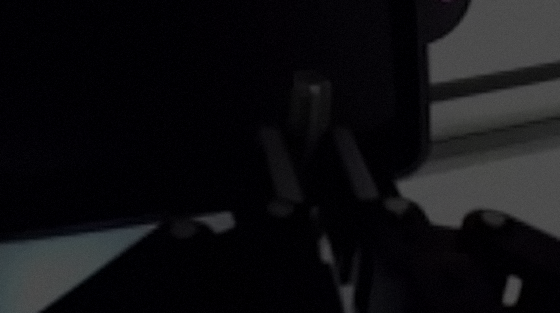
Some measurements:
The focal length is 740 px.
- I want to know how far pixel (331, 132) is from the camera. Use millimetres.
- About 176 mm
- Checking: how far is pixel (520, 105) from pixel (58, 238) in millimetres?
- About 205 mm
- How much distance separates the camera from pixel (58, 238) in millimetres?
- About 302 mm
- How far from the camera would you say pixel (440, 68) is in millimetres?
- About 294 mm
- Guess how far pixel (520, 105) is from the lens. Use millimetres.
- About 310 mm
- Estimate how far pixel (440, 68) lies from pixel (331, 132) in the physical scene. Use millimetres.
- About 133 mm
